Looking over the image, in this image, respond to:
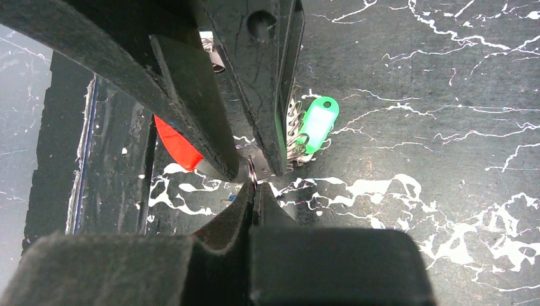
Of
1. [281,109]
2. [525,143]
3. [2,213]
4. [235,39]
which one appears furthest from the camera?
[2,213]

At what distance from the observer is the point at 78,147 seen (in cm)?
25.6

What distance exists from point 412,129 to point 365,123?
34mm

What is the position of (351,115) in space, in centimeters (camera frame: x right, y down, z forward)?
(6.2, -3.1, 21.1)

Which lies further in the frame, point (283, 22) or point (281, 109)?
point (281, 109)

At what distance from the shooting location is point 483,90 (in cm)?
19.4

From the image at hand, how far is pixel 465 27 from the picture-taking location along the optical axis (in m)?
0.20

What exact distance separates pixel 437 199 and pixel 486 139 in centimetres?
5.4

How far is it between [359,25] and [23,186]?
1.115ft

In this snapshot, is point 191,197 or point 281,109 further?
point 191,197

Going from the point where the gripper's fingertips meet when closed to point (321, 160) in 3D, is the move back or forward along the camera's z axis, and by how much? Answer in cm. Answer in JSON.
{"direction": "forward", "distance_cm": 6.3}

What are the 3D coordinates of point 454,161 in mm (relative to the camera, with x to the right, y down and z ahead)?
(131, 4, 194)

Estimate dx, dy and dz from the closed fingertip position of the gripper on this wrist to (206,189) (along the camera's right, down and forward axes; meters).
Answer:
(-0.045, 0.010, 0.079)

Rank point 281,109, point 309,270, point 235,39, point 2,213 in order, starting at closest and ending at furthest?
point 309,270, point 235,39, point 281,109, point 2,213

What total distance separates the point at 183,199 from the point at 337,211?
125mm

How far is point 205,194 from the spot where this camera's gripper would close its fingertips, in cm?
9.2

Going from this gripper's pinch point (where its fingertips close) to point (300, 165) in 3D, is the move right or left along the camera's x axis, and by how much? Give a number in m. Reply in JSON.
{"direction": "right", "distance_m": 0.031}

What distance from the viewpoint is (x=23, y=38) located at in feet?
0.92

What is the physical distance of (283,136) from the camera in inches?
4.92

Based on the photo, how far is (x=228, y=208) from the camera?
10.4 cm

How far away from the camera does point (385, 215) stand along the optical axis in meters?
0.20

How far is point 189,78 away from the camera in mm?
93

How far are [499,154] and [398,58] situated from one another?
97mm

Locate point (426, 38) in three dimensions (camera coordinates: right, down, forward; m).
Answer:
(0.117, -0.088, 0.205)

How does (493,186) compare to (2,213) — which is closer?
(493,186)

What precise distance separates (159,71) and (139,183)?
0.19 metres

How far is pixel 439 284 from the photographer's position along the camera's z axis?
189 millimetres
